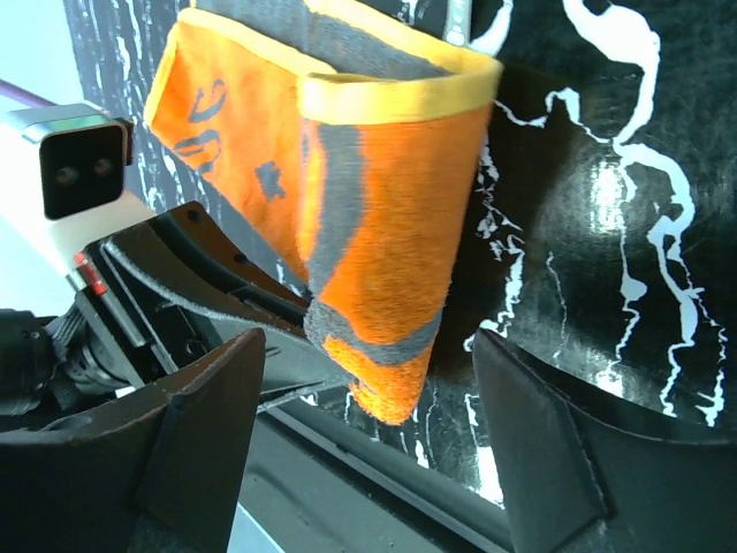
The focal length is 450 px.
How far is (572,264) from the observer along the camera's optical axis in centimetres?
14.5

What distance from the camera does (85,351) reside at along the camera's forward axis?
0.777ft

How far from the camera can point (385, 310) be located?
0.499ft

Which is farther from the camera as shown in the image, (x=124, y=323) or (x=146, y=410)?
(x=124, y=323)

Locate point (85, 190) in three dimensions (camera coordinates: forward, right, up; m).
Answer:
(0.204, -0.131, 0.041)

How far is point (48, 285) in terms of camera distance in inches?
25.81

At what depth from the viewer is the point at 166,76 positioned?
317 mm

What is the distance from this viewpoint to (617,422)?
7.4 cm

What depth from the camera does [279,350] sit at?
0.191m

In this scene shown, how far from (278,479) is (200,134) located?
27.6 centimetres

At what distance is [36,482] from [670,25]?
0.510ft

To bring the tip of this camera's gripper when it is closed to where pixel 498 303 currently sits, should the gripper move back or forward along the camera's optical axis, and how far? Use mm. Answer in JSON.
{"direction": "forward", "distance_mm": 21}

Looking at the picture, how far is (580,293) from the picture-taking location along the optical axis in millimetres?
145

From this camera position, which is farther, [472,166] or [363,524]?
[363,524]

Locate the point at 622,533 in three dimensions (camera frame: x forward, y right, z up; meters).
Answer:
(0.066, 0.037, -0.037)

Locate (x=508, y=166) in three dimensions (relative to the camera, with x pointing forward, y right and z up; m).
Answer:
(0.155, 0.047, 0.040)

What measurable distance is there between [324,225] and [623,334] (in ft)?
0.327

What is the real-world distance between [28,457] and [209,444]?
0.054 m

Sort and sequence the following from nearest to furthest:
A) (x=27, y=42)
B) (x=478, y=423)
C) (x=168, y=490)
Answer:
(x=168, y=490) → (x=478, y=423) → (x=27, y=42)

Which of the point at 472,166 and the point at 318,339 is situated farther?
the point at 318,339

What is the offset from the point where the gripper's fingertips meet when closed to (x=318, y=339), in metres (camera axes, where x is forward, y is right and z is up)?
(0.025, -0.019, -0.003)

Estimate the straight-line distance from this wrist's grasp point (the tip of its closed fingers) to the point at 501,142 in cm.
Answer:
8.2

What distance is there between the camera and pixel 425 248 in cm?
14.3

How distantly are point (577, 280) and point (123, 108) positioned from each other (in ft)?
1.714

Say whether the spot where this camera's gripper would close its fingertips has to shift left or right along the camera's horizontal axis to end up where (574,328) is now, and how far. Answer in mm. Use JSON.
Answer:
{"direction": "right", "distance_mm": 69}

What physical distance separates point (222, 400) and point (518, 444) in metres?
0.071

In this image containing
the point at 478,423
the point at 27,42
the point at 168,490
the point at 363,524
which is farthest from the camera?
the point at 27,42
